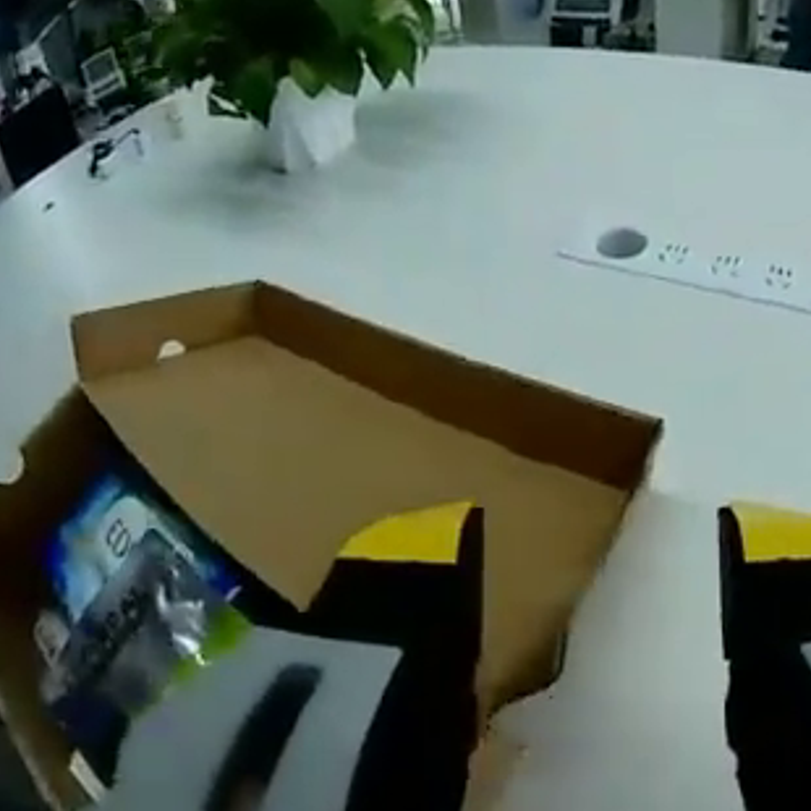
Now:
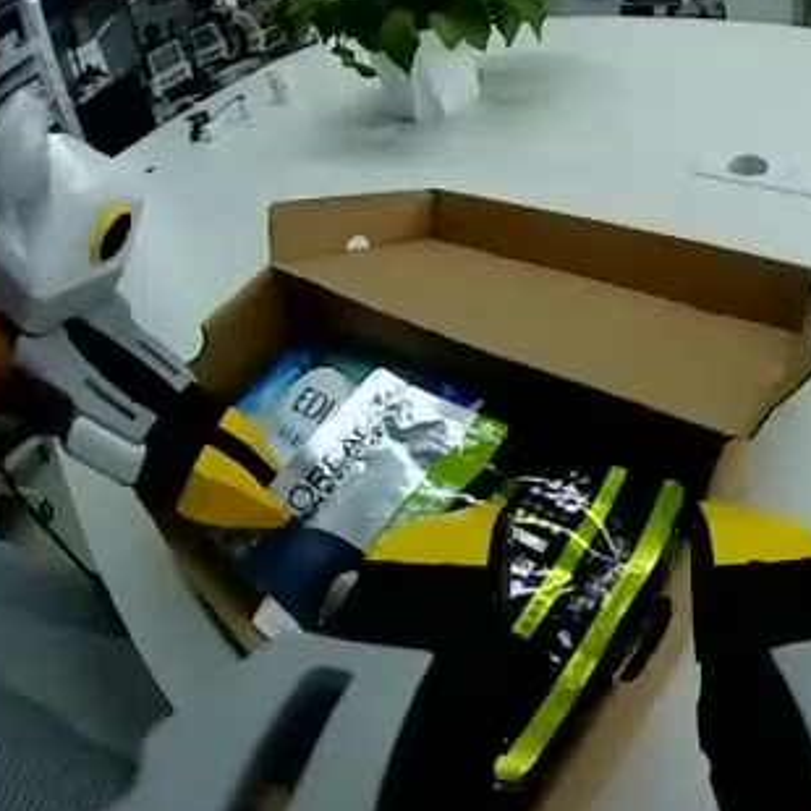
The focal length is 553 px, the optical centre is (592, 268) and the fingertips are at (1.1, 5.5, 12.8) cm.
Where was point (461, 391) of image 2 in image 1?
[223, 569]
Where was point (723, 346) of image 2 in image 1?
[545, 510]
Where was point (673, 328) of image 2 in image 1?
[495, 484]
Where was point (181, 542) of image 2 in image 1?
[7, 678]
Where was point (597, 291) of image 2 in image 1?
[419, 428]
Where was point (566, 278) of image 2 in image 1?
[388, 407]
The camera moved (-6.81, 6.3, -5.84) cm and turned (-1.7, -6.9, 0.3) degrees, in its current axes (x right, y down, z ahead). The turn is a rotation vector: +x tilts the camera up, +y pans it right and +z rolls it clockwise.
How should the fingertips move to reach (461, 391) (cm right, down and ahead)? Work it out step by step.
In image 1: (223, 569)
Lens distortion: too large to triangulate
Depth ≈ 24.1 cm
Right of the camera ≈ -5.9 cm
Down from the camera ≈ 5.6 cm
From the fingertips = (right, down, depth) - fingertips = (-5.9, 5.6, 24.1) - (1.1, 5.5, 12.8) = (-7.0, 0.1, 11.3) cm
If I closed now, would that point be between the fingertips? no
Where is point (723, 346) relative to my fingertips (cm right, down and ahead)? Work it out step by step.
In image 1: (545, 510)
Lens distortion: too large to triangulate
Depth ≈ 27.2 cm
Right of the camera ≈ 6.6 cm
Down from the camera ≈ 4.0 cm
From the fingertips = (right, down, depth) - fingertips = (6.6, 4.0, 27.2) - (1.1, 5.5, 12.8) = (5.5, -1.5, 14.4) cm
If I closed now, would that point be between the fingertips? no
